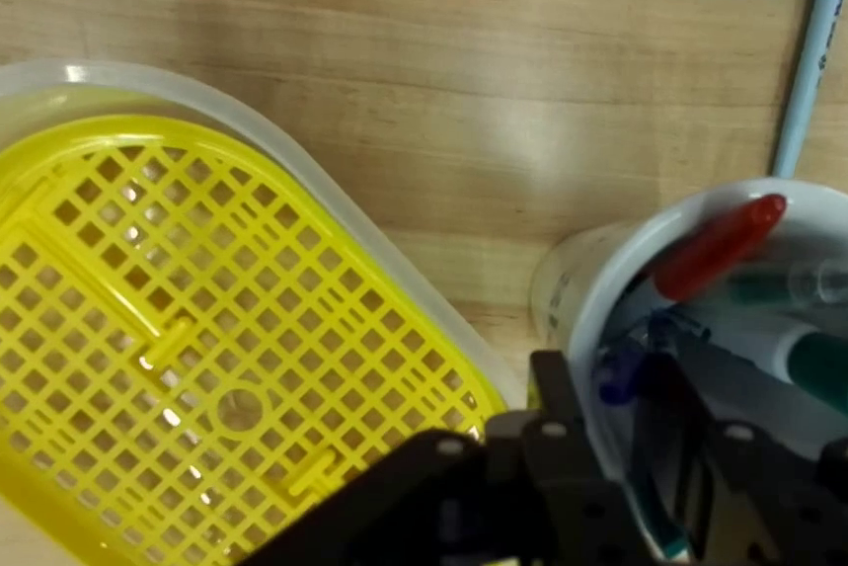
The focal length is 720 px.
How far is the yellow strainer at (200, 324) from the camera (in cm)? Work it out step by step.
Real size ≈ 16.0 cm
Opposite edges: (9, 501), (325, 210)
Size in pixels = √((325 - 9)² + (501 - 210)²) = 430 px
Depth = focal length · real size / size in pixels = 720 · 16.0 / 430 = 26.8 cm
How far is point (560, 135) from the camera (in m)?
0.284
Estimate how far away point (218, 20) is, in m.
0.267
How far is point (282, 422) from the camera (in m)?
0.283
